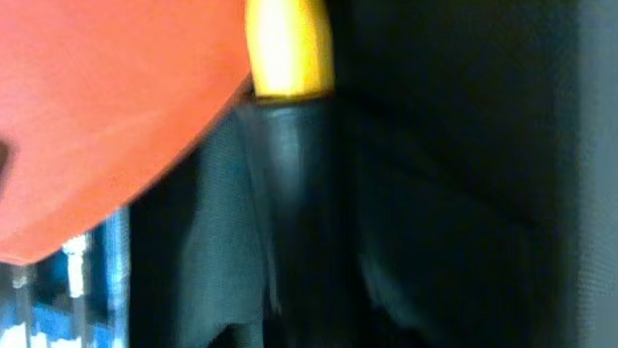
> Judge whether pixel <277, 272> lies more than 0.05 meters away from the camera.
Yes.
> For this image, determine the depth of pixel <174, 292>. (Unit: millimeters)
About 119 millimeters.
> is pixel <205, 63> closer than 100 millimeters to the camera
Yes.
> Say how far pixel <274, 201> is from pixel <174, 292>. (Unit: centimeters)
About 6.4 centimeters.
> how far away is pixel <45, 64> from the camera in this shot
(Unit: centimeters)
About 5.7 centimeters.
